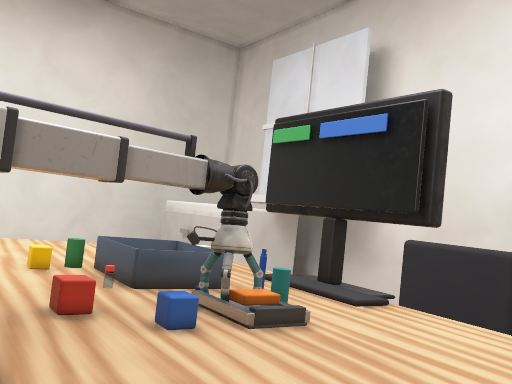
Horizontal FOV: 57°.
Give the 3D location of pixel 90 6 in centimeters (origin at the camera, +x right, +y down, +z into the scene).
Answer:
(-135.8, -152.2, 383.4)

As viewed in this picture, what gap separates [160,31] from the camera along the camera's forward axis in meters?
4.185

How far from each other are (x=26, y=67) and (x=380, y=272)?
299.3 cm

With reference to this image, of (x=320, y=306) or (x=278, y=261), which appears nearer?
(x=320, y=306)

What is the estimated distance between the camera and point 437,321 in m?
1.100

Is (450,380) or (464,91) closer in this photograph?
(450,380)

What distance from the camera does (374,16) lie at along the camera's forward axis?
3.228 meters

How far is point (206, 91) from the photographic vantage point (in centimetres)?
446.1

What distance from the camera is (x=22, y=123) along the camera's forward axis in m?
0.698

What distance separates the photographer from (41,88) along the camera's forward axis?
3636 millimetres

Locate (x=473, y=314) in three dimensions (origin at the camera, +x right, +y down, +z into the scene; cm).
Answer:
(81.3, 45.8, 174.7)

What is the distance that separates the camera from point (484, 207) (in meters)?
2.431

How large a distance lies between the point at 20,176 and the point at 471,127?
123.91 inches

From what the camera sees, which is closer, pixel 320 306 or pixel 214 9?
pixel 320 306

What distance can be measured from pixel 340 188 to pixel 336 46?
200.9 centimetres

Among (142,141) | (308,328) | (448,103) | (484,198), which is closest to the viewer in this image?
(308,328)

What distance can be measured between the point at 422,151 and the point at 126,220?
128.12 inches

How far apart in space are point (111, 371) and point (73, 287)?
281 millimetres

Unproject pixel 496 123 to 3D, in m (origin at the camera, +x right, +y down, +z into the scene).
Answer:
(1.251, -0.356, 2.431)

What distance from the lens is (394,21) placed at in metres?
3.076

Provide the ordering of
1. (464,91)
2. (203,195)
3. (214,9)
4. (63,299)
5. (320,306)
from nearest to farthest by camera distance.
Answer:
(63,299), (320,306), (464,91), (214,9), (203,195)

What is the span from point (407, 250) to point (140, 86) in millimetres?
2906

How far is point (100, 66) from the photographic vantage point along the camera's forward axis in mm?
3890
